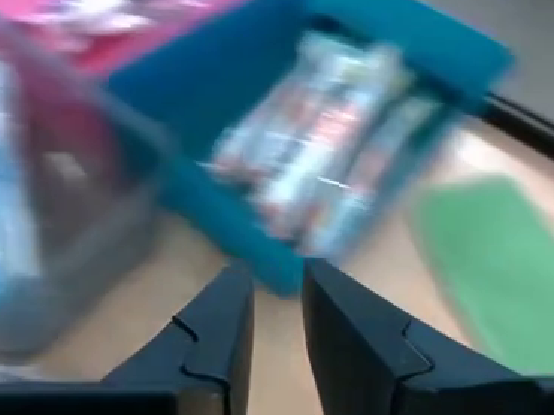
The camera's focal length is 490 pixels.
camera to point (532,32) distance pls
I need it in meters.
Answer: Close to 2.090 m.
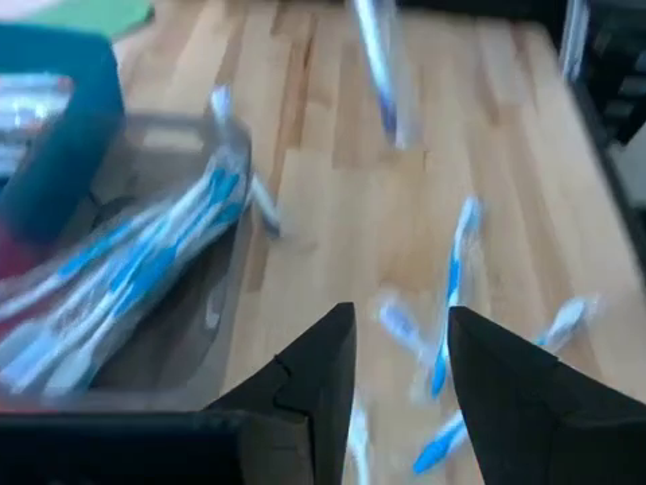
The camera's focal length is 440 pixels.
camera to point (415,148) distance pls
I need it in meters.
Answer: Close to 0.427 m.
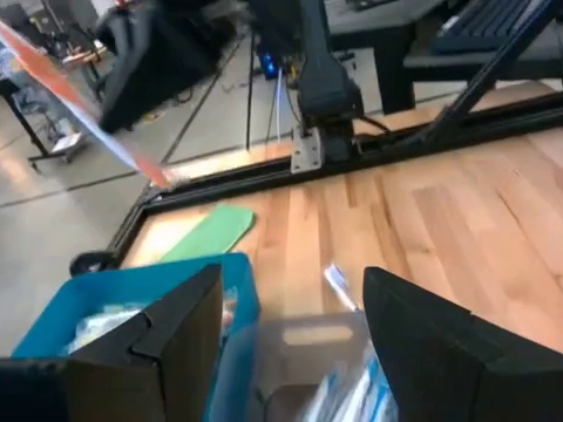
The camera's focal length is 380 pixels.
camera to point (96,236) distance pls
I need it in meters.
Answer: Close to 2.489 m.
